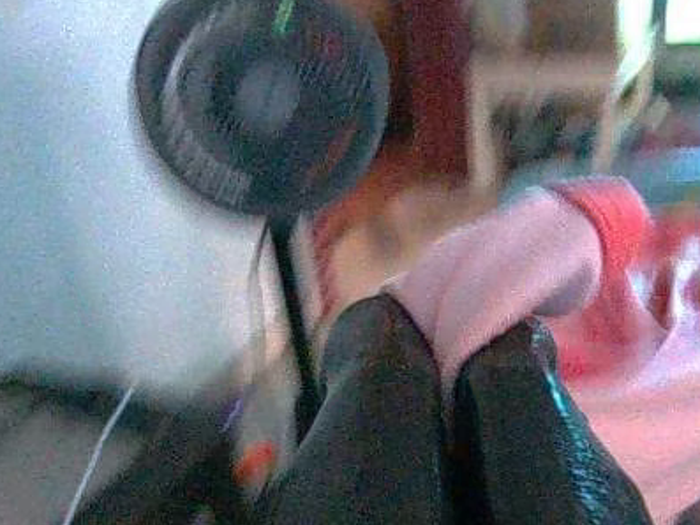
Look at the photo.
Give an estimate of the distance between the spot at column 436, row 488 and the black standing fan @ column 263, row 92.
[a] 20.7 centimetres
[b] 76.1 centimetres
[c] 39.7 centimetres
b
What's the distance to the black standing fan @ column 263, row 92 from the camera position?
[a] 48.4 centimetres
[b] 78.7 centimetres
b
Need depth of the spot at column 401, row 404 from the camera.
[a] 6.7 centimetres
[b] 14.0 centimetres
a
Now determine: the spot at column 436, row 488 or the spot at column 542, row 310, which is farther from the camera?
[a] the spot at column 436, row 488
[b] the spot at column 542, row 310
b
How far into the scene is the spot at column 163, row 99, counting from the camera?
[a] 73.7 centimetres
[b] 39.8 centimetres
a
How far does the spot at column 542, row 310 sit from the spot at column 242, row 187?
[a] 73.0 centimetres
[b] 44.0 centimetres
a
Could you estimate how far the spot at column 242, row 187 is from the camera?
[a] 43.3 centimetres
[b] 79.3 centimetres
b
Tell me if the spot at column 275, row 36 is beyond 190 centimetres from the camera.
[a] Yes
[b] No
b
